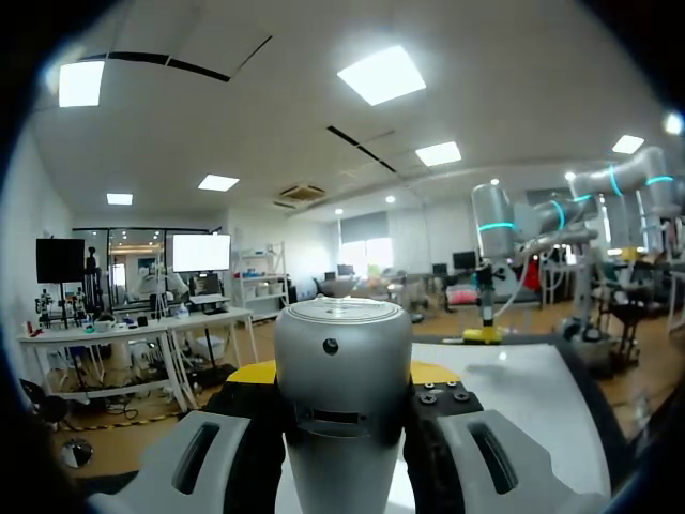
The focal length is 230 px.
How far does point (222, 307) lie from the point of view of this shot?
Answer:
1.85 m
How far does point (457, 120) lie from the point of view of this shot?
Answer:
2.03 m
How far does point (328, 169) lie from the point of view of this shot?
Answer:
3.39 m
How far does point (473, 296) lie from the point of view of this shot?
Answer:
1.44 m
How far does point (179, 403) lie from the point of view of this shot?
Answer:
1.16 m
